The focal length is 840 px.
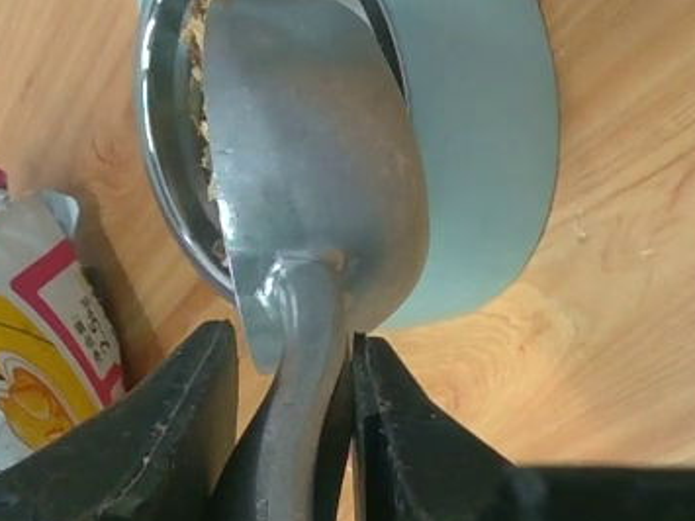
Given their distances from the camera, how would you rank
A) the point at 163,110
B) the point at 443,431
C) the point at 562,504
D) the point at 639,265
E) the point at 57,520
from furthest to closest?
the point at 163,110, the point at 639,265, the point at 443,431, the point at 57,520, the point at 562,504

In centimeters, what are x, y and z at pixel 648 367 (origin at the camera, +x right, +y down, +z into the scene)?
(8.7, 3.1, 24.5)

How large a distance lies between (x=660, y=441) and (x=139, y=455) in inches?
7.75

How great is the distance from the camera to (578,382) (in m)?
0.263

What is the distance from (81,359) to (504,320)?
0.702 ft

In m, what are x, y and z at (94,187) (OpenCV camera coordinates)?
(-0.138, -0.040, 0.455)

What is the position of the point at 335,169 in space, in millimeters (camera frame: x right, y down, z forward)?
(-2, -17, 155)

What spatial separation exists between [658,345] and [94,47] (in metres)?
0.315

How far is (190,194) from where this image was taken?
311 mm

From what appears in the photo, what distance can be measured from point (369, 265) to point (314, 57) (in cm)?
4.2

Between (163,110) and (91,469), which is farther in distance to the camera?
(163,110)

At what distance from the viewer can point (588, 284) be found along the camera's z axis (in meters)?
0.254

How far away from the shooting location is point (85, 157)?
45.6 cm

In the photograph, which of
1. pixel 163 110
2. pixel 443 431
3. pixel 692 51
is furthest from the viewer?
pixel 163 110

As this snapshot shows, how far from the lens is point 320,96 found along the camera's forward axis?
15.9cm

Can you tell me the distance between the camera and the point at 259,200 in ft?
0.498

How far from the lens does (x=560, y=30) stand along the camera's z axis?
0.796 feet

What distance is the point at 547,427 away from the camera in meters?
0.275

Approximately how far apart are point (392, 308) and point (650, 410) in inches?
4.73

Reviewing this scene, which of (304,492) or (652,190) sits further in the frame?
(652,190)

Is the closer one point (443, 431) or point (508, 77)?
point (443, 431)

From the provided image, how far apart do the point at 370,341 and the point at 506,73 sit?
0.415 feet

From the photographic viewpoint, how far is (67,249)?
426mm
